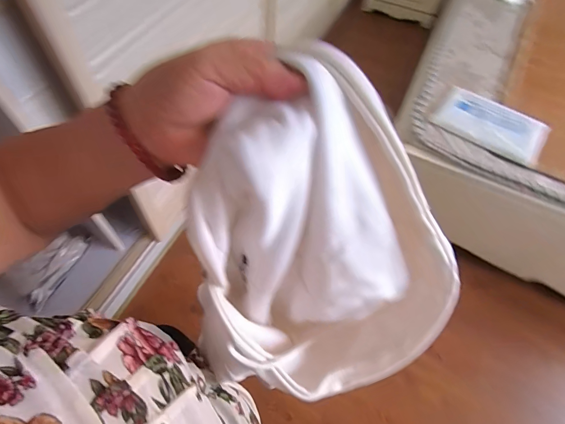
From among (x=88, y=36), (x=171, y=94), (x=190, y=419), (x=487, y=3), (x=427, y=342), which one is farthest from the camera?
(x=487, y=3)

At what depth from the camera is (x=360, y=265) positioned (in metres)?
0.245

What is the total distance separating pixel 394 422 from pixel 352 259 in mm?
1104

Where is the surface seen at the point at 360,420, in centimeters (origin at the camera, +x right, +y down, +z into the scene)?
(24.7, 66.4, 108.2)

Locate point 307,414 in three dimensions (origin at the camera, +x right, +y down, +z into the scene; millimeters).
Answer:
(76, 641, 1065)

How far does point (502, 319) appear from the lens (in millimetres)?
1272

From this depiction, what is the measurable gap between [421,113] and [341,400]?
99.1 cm

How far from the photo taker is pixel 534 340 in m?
1.236

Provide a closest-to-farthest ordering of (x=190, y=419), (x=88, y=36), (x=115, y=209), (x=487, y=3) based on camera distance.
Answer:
(x=190, y=419)
(x=88, y=36)
(x=115, y=209)
(x=487, y=3)

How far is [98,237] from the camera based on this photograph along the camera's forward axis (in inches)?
47.17

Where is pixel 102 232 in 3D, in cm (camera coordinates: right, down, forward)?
(-65.9, 7.4, 118.2)

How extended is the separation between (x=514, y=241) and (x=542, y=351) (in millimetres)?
402

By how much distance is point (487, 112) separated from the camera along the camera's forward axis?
114.3cm

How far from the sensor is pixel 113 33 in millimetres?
735

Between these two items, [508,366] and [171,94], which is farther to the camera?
[508,366]

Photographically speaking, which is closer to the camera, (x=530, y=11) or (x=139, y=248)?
(x=139, y=248)

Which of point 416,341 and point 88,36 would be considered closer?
point 416,341

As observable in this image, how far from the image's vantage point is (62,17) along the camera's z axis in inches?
23.40

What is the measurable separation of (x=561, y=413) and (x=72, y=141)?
1.557 m

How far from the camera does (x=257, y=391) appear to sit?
1077 millimetres

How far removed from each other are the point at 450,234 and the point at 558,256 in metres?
0.315

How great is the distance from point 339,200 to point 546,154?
1.352 m

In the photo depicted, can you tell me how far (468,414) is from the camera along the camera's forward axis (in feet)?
3.709
